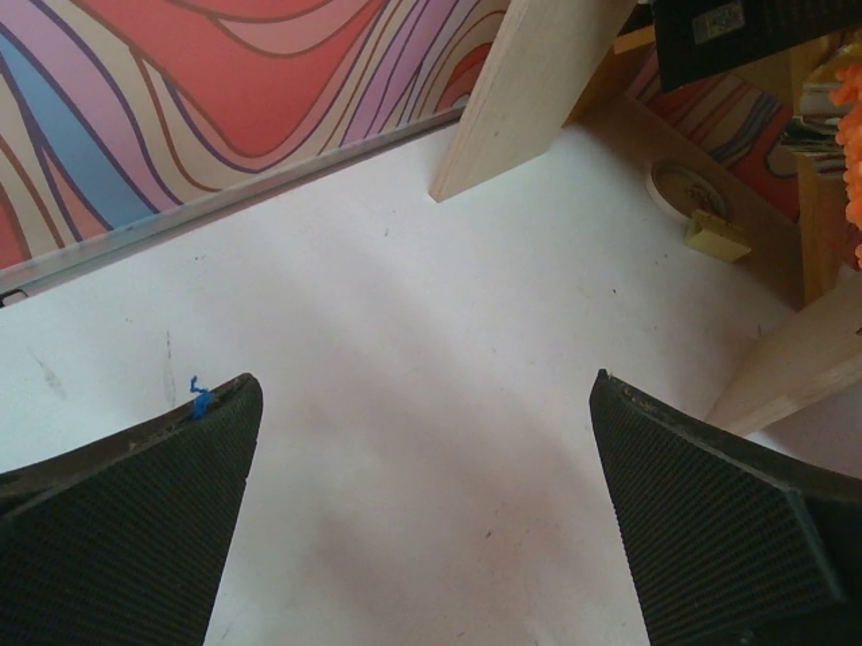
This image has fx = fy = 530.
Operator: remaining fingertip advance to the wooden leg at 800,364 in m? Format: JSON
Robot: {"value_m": 0.093}
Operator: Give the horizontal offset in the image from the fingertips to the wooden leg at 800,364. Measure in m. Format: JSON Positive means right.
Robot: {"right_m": 0.216}
